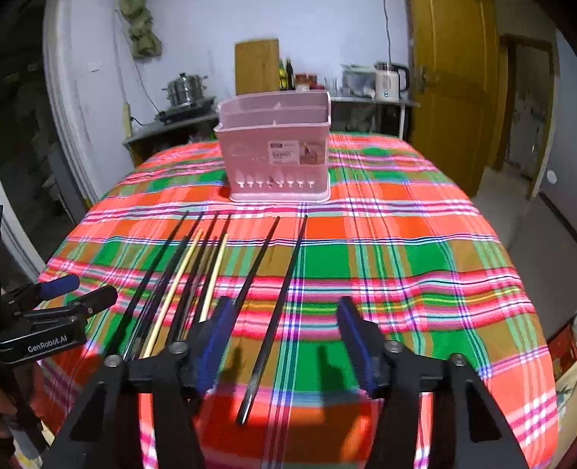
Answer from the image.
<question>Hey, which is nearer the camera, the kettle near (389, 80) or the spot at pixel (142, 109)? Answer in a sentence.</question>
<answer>Of the spot at pixel (142, 109) and the kettle near (389, 80), the one nearer the lens is the kettle near (389, 80).</answer>
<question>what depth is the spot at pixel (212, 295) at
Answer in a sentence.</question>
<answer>The z-distance from the camera to the spot at pixel (212, 295) is 20.7 cm.</answer>
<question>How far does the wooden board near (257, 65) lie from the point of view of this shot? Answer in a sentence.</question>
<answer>The scene depth at the wooden board near (257, 65) is 128.0 cm.</answer>
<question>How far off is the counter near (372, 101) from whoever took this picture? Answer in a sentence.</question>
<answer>The z-distance from the camera to the counter near (372, 101) is 108.7 cm.</answer>
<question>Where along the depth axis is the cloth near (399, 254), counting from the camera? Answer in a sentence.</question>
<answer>Measured from the camera, the cloth near (399, 254) is 22.5 cm away.</answer>
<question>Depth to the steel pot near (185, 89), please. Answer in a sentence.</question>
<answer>The distance from the camera to the steel pot near (185, 89) is 112.8 cm.</answer>
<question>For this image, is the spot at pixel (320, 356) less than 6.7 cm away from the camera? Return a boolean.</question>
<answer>false</answer>
